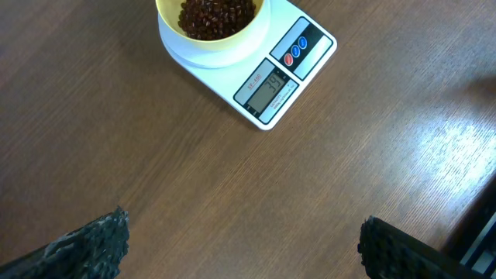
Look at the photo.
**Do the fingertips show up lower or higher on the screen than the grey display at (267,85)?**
The fingertips are lower in the picture.

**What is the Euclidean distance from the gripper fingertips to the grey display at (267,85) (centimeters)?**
Approximately 24.5 cm.

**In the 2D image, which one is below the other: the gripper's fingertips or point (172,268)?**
In the 2D image, point (172,268) is below the gripper's fingertips.

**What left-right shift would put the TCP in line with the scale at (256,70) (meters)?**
It comes to 0.010 m right.

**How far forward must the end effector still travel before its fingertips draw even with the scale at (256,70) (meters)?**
Something like 0.253 m.

